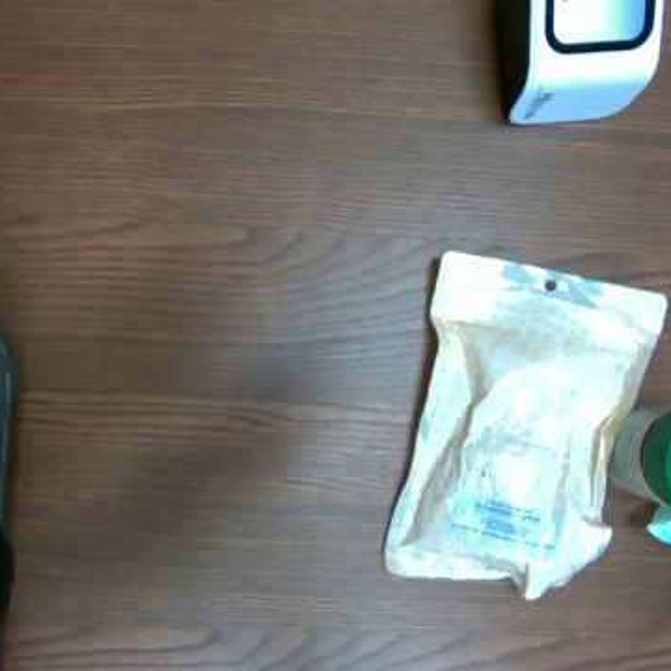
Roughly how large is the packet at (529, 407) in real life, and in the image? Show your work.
Real size ≈ 21.7 cm
Edges: (497, 578), (555, 272)
Apparent size = √((555 - 497)² + (578 - 272)²) = 311 px
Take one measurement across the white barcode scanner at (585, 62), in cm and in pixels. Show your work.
Real size ≈ 9.9 cm
Edges: (502, 62), (657, 62)
Apparent size = 657 - 502 = 155 px
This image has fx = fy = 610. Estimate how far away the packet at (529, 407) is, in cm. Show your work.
Depth = focal length × real size / apparent size = 610 × 21.7 / 311 = 42.6 cm
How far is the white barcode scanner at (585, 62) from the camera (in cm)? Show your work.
Depth = focal length × real size / apparent size = 610 × 9.9 / 155 = 39.0 cm
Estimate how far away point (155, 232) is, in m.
0.43
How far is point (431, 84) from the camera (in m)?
0.45
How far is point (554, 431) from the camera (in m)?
0.41
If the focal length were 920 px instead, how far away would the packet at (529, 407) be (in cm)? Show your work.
Depth = focal length × real size / apparent size = 920 × 21.7 / 311 = 64.2 cm
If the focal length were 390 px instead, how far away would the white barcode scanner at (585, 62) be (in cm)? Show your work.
Depth = focal length × real size / apparent size = 390 × 9.9 / 155 = 24.9 cm
